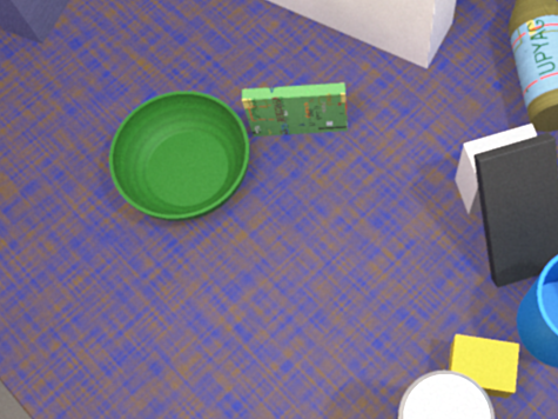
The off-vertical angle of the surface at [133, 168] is 47 deg.
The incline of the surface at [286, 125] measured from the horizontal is 90 deg.
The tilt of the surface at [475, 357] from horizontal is 0 deg.
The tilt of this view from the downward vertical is 23 deg.
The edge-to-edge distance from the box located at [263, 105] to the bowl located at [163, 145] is 0.006 m.
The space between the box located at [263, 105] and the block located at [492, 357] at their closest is 0.225 m.
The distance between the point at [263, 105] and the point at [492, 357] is 0.294 m.
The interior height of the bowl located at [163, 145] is 0.033 m.
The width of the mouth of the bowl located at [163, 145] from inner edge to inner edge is 0.120 m.
